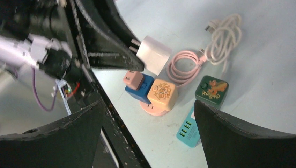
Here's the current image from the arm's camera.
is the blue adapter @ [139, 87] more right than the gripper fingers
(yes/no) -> no
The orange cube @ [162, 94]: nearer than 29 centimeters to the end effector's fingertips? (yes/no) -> yes
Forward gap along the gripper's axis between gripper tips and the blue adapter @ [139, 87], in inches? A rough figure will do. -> roughly 6 inches
